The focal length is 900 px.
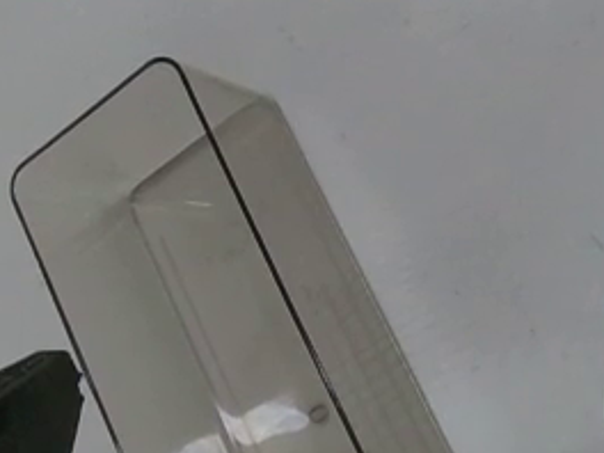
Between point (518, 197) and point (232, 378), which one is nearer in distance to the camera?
point (518, 197)

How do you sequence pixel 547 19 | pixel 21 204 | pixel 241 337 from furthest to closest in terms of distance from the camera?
pixel 241 337 → pixel 21 204 → pixel 547 19

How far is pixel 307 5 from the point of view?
0.325m

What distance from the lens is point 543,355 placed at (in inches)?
10.91

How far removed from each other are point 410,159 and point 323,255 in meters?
0.045

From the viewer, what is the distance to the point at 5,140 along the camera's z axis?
393mm

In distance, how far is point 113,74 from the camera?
1.200 ft

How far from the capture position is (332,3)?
0.320 meters

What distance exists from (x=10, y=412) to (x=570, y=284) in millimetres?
193

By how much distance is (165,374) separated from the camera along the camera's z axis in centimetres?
32.7

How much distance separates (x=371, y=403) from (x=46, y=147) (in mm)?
137

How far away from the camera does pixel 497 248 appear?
28.6cm

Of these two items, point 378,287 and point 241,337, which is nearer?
point 378,287

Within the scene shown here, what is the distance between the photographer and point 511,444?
0.920ft

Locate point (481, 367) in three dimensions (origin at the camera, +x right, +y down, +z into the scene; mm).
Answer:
(59, 46, 287)

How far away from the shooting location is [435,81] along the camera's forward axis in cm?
30.0

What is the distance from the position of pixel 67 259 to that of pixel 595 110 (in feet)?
0.594

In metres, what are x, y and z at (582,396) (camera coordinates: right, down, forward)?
(0.087, 0.053, 0.270)

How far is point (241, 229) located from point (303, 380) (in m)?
0.060

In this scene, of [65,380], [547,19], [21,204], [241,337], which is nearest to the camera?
[65,380]

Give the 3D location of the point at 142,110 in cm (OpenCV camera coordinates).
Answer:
(-5.2, -3.8, 30.3)

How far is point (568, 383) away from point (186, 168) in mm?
162
